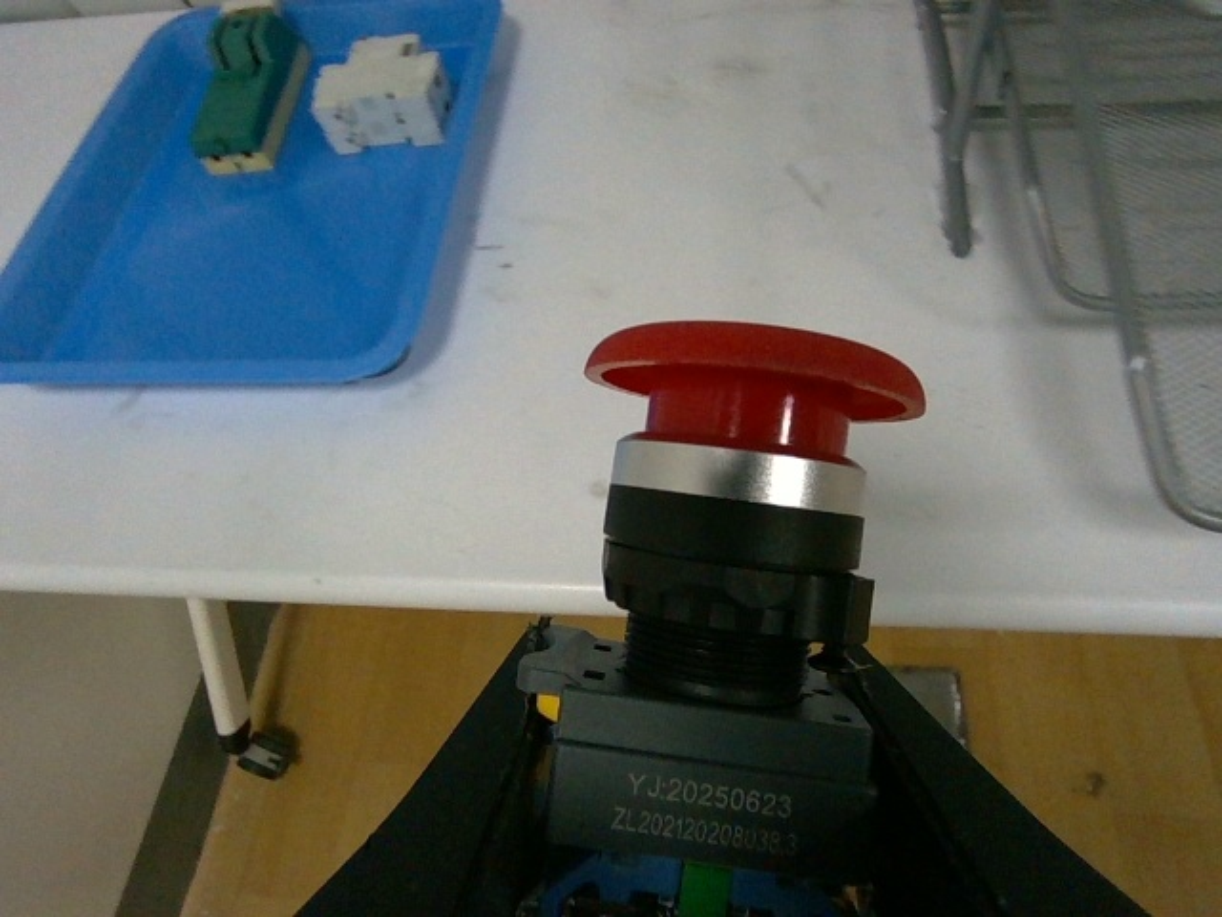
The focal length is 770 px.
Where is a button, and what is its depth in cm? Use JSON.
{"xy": [755, 375], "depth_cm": 7.8}
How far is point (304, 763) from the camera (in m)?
1.10
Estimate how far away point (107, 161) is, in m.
0.52
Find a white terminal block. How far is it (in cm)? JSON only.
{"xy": [386, 100], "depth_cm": 47.8}
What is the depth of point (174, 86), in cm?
56.4
